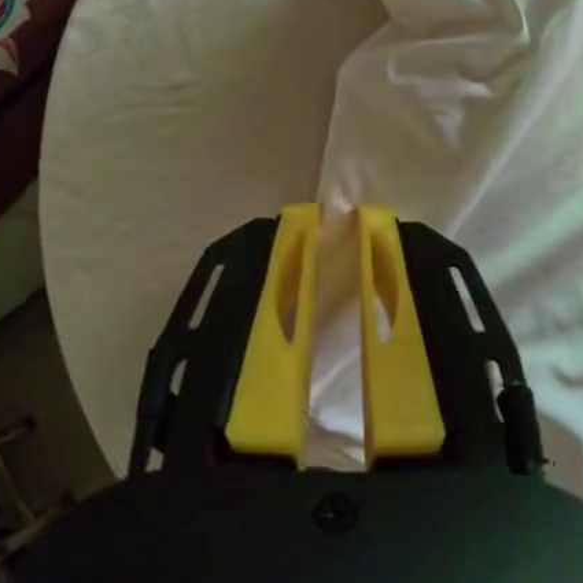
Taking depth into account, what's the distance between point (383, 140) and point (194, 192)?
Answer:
Around 107 mm.
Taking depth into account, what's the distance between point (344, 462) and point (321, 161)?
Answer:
Around 159 mm.
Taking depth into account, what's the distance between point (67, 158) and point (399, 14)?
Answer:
Around 224 mm.
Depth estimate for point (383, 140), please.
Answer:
190 mm from the camera.
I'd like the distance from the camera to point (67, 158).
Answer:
218 mm.
